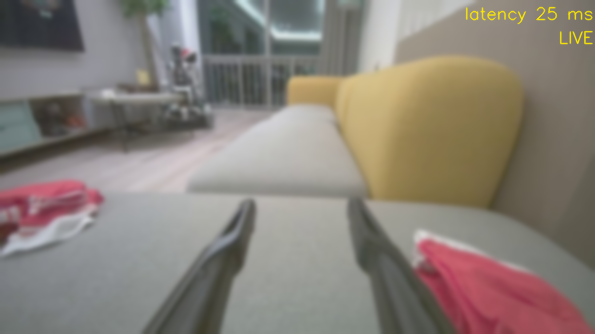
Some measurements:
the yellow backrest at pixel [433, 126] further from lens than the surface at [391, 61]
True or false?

False

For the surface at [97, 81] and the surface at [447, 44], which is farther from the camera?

surface at [97, 81]

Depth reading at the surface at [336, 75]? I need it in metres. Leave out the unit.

3.31

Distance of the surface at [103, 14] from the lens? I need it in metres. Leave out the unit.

2.43

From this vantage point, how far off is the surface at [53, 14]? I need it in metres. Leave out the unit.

1.88

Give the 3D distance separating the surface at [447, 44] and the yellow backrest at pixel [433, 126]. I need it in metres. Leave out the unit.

0.62

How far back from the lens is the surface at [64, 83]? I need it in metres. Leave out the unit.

2.11

